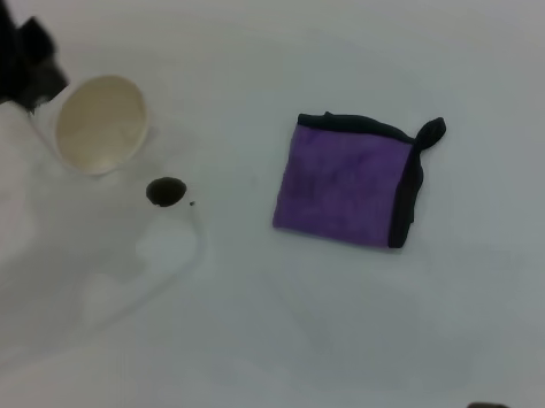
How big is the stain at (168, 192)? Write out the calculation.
Real size ≈ 3.4 cm
Edge pixels: (146, 192), (185, 192)
Size in pixels = 185 - 146 = 39 px
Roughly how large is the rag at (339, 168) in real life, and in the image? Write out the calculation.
Real size ≈ 11.7 cm
Edge pixels: (287, 158), (421, 186)
Size in pixels = sqrt((421 - 287)^2 + (186 - 158)^2) = 137 px
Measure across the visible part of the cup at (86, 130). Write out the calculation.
Real size ≈ 8.9 cm
Edge pixels: (53, 152), (142, 95)
Size in pixels = sqrt((142 - 53)^2 + (152 - 95)^2) = 106 px
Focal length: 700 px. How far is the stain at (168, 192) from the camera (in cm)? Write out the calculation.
Depth = focal length * real size / size in pixels = 700 * 3.4 / 39 = 61.0 cm
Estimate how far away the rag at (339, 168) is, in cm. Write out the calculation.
Depth = focal length * real size / size in pixels = 700 * 11.7 / 137 = 59.8 cm
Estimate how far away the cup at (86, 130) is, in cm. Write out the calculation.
Depth = focal length * real size / size in pixels = 700 * 8.9 / 106 = 58.8 cm
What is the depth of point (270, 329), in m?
0.524
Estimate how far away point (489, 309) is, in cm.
52.4
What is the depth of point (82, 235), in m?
0.579
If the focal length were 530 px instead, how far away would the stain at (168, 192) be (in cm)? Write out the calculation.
Depth = focal length * real size / size in pixels = 530 * 3.4 / 39 = 46.2 cm
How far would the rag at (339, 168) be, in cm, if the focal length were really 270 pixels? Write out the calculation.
Depth = focal length * real size / size in pixels = 270 * 11.7 / 137 = 23.1 cm
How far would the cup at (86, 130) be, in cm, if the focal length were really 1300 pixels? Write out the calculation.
Depth = focal length * real size / size in pixels = 1300 * 8.9 / 106 = 109.2 cm
